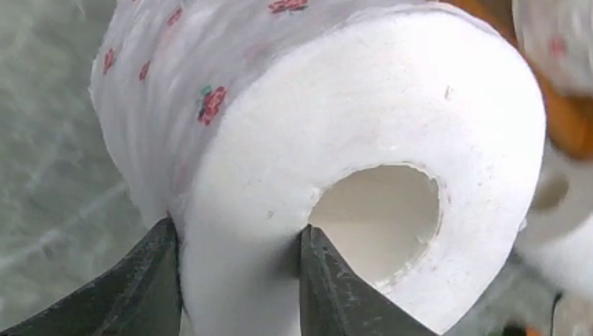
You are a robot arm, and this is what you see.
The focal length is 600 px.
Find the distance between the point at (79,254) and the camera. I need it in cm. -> 36.2 cm.
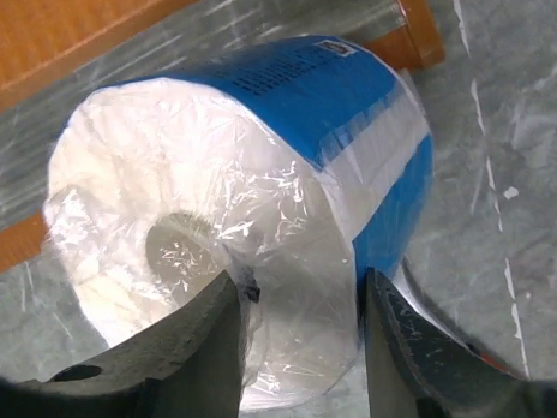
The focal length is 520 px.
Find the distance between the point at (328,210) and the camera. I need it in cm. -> 12.4 cm.
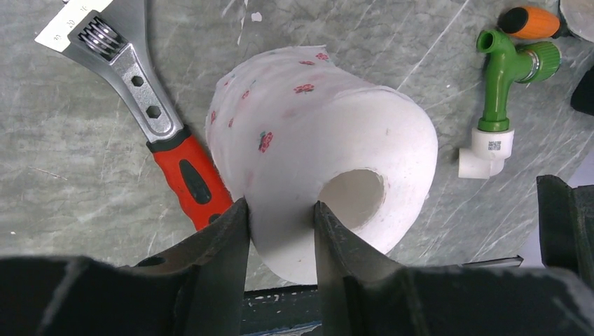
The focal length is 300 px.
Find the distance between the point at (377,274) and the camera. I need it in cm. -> 6.5 cm.
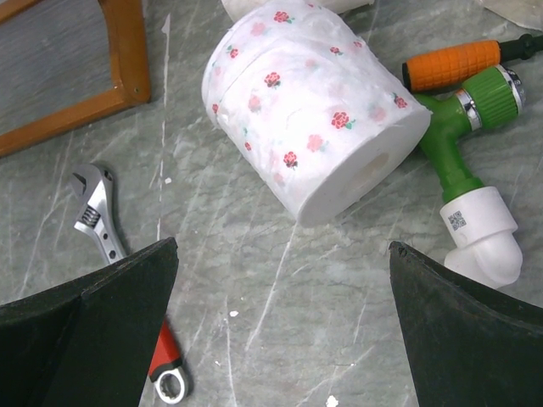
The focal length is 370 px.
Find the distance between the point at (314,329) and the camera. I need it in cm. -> 29.5 cm.
